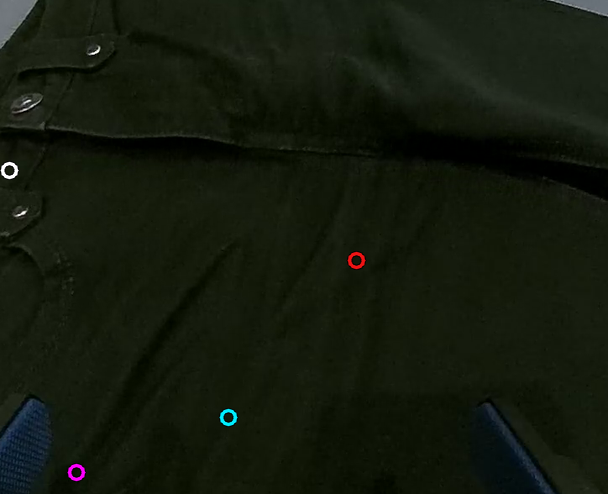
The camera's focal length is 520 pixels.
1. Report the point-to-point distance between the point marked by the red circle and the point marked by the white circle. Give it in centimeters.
About 16.2 cm
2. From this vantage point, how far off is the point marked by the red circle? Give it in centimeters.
About 18.8 cm
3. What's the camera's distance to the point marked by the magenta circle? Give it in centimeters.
About 14.0 cm
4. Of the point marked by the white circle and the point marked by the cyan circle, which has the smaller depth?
The point marked by the cyan circle
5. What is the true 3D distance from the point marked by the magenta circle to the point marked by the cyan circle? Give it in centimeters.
About 5.2 cm
